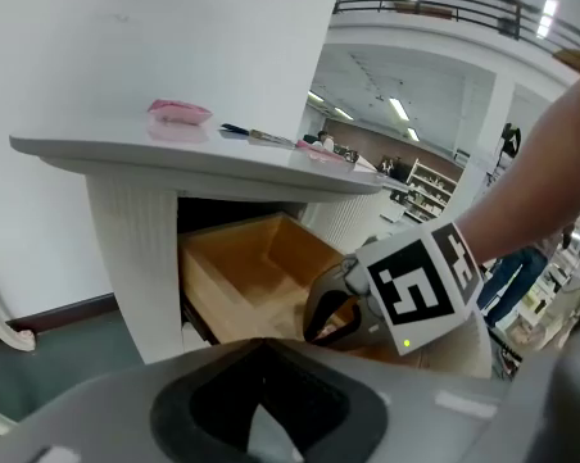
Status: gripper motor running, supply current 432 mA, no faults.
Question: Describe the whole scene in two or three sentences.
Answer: A person's gloved hand, with a black-and-white marker at the wrist, reaches to an open wooden drawer under a white tabletop. A pink packet and a few other small items lie on top. Behind it is a bright indoor space with shelves, ceiling lights and a railing higher up.

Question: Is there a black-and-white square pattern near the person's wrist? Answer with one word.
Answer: Yes

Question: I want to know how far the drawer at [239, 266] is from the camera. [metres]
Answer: 0.356

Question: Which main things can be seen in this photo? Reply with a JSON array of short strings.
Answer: ["open wooden drawer", "white table", "pink packet", "gloved hand", "black-and-white marker", "shelves", "ceiling lights", "railing"]

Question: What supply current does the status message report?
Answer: The reported supply current is 432 mA.

